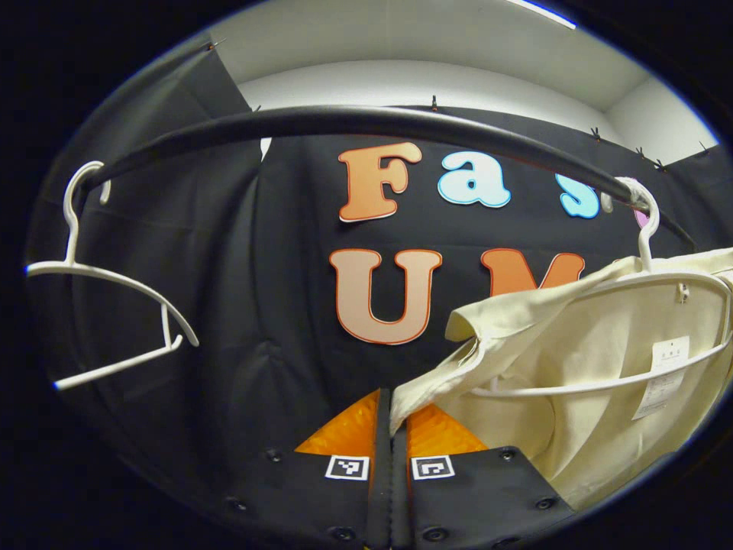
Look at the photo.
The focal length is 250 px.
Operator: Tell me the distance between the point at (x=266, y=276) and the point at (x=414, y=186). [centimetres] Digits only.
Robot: 55.0
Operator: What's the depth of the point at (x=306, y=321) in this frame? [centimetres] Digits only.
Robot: 74.9
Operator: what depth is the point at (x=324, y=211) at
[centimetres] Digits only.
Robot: 75.2
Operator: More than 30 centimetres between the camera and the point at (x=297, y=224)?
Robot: yes
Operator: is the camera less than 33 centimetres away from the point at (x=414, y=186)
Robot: no
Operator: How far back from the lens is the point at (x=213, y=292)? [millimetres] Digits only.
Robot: 560
